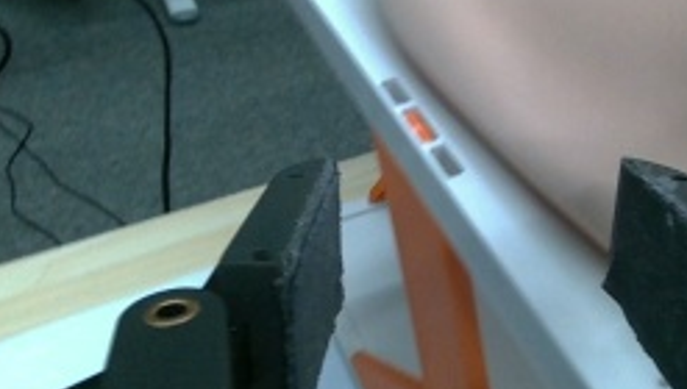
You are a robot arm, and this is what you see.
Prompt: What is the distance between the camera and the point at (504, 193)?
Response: about 13.3 cm

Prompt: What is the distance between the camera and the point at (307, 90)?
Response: about 142.6 cm

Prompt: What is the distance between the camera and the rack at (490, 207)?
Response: about 13.0 cm

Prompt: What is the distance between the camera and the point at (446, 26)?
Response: about 14.4 cm

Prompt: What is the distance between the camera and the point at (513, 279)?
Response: about 11.8 cm

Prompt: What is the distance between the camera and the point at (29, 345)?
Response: about 29.6 cm

